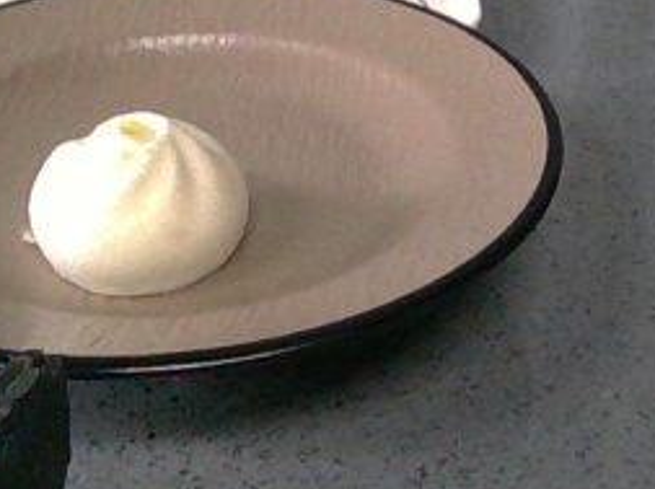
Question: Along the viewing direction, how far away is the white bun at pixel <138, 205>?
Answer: It's about 26.0cm away.

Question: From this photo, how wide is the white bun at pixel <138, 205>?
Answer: 5.7cm

